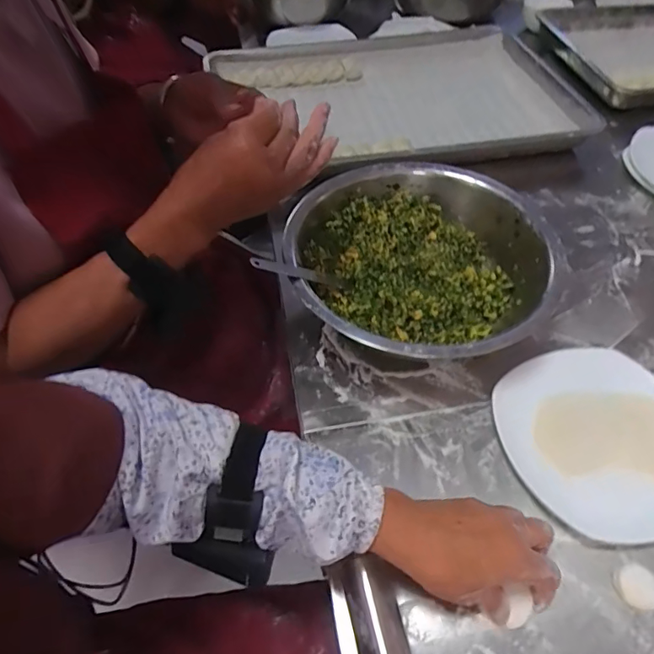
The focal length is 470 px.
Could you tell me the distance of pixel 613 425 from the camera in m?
0.433

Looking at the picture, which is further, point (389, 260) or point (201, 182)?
point (389, 260)

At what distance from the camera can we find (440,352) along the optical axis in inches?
16.22

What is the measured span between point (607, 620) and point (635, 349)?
276mm

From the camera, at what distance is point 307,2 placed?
0.974 metres

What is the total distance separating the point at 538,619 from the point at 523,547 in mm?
87

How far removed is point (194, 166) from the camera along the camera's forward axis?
1.201ft

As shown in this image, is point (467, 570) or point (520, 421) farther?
point (520, 421)

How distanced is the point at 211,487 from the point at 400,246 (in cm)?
34.8

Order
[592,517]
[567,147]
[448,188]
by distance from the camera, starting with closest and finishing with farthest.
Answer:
[592,517]
[448,188]
[567,147]

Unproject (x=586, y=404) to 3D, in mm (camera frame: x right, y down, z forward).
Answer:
(244, 72, 442)

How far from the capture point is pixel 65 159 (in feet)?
1.214

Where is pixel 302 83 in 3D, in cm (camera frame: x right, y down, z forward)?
(-4.5, -45.6, 89.4)

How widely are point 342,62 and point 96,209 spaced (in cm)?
65.8

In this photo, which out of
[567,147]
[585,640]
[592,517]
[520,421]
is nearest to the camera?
[585,640]

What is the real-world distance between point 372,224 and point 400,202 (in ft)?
0.202

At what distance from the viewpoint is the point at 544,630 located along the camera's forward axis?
34.9cm

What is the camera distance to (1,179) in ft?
1.125

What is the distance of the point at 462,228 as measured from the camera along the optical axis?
0.564m

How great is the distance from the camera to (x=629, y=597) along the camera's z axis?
0.358 metres

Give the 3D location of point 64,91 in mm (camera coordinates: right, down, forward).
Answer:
(-225, -202, 411)

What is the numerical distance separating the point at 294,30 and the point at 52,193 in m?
0.864

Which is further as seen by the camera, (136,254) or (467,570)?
(136,254)
